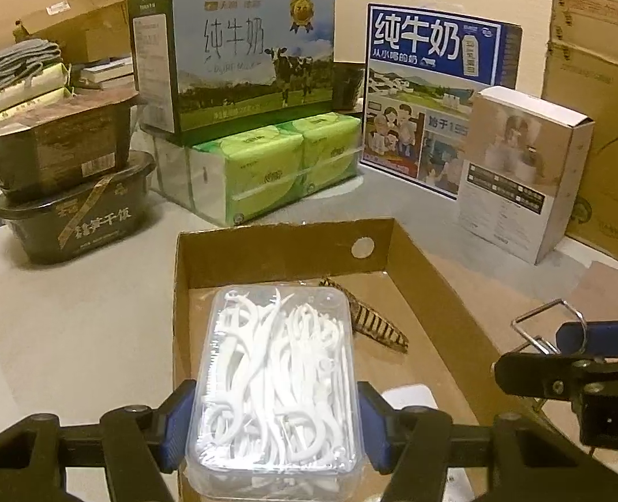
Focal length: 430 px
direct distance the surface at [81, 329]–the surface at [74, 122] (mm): 215
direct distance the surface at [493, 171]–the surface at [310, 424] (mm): 454
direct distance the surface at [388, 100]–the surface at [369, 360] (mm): 448
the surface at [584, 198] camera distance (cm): 52.6
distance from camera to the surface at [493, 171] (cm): 49.0
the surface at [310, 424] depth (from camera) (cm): 12.7
